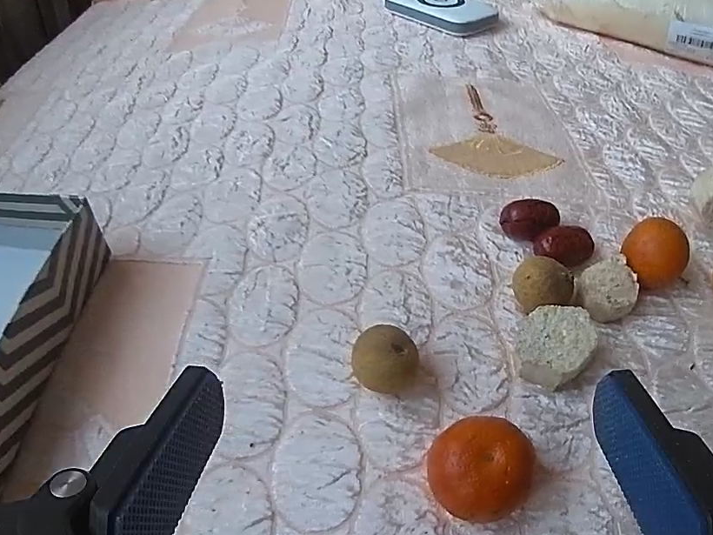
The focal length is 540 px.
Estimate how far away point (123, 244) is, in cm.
23.8
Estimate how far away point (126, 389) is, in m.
0.18
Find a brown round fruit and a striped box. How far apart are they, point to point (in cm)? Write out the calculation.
Brown round fruit: at (383, 359), depth: about 17.8 cm
Striped box: at (23, 317), depth: about 16.3 cm
Difference across the image: about 13.7 cm
Depth difference = 17.8 - 16.3 = 1.5 cm
Distance = sqrt(difference across the image^2 + depth difference^2) = sqrt(13.7^2 + 1.5^2) = 13.8 cm
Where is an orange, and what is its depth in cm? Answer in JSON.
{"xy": [480, 479], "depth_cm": 14.3}
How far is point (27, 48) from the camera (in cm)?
54.9
